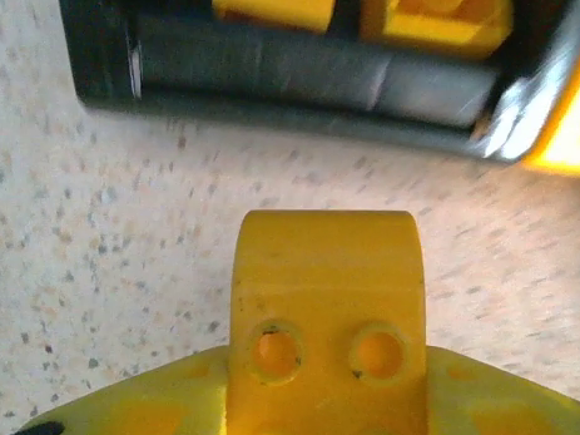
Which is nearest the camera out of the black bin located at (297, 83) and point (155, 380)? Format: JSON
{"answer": "point (155, 380)"}

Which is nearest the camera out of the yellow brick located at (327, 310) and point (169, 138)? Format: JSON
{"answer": "yellow brick located at (327, 310)"}

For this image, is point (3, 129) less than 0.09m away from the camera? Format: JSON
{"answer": false}

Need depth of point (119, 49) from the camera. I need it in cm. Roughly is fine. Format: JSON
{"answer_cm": 11}

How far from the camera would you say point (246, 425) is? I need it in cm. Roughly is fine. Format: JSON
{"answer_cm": 7}

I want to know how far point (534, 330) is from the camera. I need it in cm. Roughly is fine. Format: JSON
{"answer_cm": 16}

